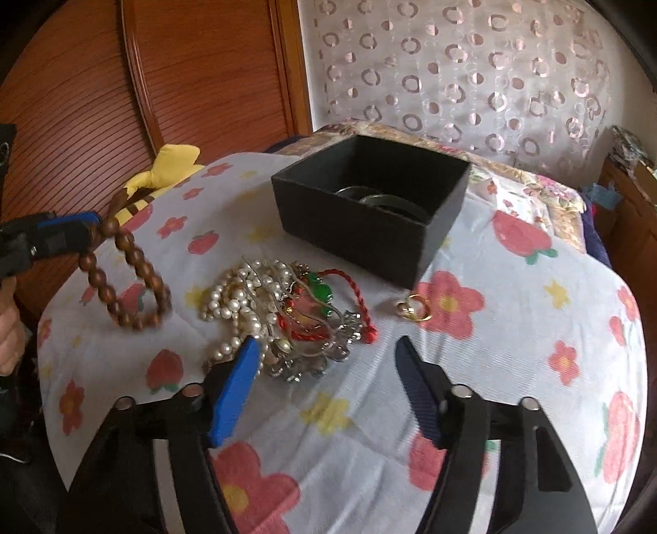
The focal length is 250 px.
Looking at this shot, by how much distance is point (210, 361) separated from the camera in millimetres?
147

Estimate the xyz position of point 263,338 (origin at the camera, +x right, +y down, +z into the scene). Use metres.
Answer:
(-0.039, 0.037, 0.148)

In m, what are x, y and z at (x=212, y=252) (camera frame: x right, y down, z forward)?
(-0.108, -0.023, 0.221)

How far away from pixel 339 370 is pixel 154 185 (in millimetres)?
701

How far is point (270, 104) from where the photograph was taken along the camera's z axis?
97.5cm

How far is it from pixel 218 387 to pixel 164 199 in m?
0.375

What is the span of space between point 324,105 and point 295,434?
235.9 cm

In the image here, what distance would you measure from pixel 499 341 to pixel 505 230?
0.433ft

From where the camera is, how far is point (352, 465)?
0.101 m

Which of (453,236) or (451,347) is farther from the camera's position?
(453,236)

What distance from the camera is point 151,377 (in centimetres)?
13.9

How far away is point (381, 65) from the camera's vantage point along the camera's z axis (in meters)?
1.374

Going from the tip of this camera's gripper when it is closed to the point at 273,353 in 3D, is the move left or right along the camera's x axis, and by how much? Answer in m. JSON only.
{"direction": "left", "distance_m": 0.032}

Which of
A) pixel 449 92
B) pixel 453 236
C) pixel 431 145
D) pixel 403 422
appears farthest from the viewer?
pixel 449 92

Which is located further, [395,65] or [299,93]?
[299,93]

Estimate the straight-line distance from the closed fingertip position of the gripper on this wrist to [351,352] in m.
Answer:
0.023

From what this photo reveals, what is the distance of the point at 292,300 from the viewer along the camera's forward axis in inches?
6.70

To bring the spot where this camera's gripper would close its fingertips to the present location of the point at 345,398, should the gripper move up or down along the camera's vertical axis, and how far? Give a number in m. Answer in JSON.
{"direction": "down", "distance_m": 0.030}

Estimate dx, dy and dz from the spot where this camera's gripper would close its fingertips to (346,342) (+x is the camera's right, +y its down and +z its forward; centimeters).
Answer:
(1.0, 0.2, 1.6)

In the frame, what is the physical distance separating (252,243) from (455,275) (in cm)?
17.5

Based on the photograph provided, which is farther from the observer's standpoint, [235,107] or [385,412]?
[235,107]

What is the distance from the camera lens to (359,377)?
0.443ft

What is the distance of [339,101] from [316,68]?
0.379m

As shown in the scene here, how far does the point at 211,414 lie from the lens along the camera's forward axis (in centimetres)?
6.4

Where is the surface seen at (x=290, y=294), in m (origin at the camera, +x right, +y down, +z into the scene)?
(-0.025, 0.012, 0.171)

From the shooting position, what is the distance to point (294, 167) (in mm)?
200

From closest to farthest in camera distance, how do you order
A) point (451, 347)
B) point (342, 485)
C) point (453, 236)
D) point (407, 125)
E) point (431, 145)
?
point (342, 485) → point (451, 347) → point (453, 236) → point (431, 145) → point (407, 125)
